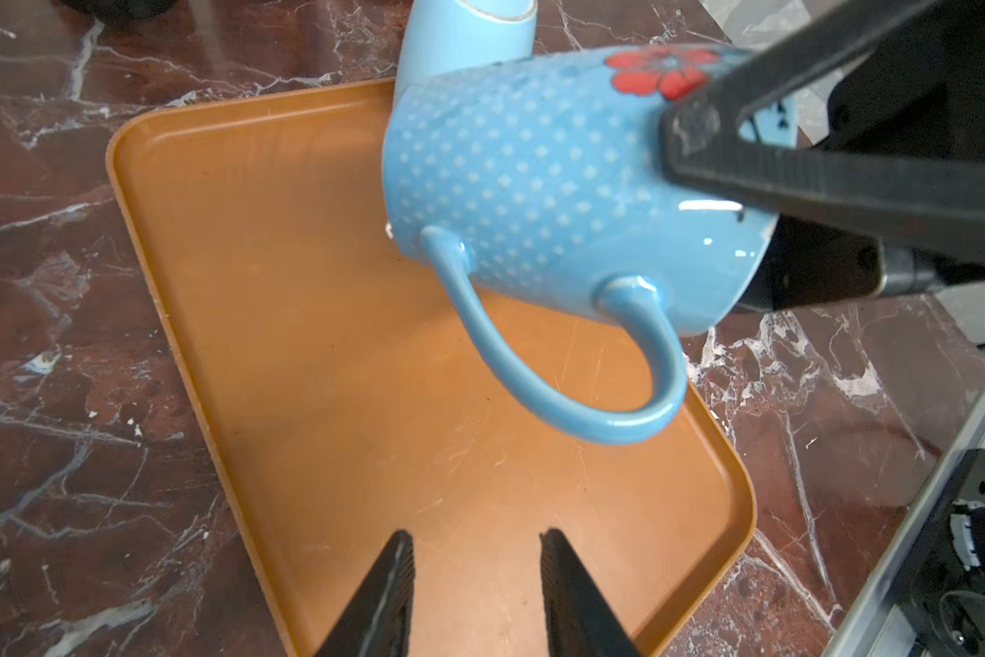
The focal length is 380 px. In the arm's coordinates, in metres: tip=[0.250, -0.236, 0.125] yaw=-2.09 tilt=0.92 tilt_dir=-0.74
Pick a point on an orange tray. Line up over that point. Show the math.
Orange tray: pixel (365, 432)
Where the gripper would land: (412, 538)
Offset right in the picture ≈ -0.028 m
Offset up in the picture ≈ 0.049 m
Picture right, in the arm's axes = (cos(yaw), sin(yaw)) = (cos(-2.09), sin(-2.09)) = (-0.496, -0.868)
Picture up, in the arm's axes = (-sin(yaw), cos(yaw)) = (0.868, -0.496)
Move = offset right · picture right + offset up · picture up = -0.028 · (-0.496, -0.868) + 0.049 · (0.868, -0.496) = (0.056, 0.000) m
Target = tip + move = (0.250, -0.236) + (0.056, 0.000) = (0.306, -0.236) m
Length of the move = √(0.056² + 0.000²) = 0.056 m
Lined up before moving (within 0.02 m)? 0.056 ≥ 0.02, so no
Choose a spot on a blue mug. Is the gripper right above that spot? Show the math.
Blue mug: pixel (531, 198)
Where the gripper would land: (412, 538)
Offset right in the picture ≈ 0.007 m
Offset up in the picture ≈ 0.080 m
Picture right, in the arm's axes = (cos(yaw), sin(yaw)) = (cos(-2.09), sin(-2.09)) = (-0.496, -0.868)
Picture up, in the arm's axes = (-sin(yaw), cos(yaw)) = (0.868, -0.496)
Move = offset right · picture right + offset up · picture up = 0.007 · (-0.496, -0.868) + 0.080 · (0.868, -0.496) = (0.066, -0.046) m
Target = tip + move = (0.250, -0.236) + (0.066, -0.046) = (0.316, -0.282) m
Length of the move = √(0.066² + (-0.046)²) = 0.080 m
Lined up (within 0.02 m)? 0.080 ≥ 0.02, so no
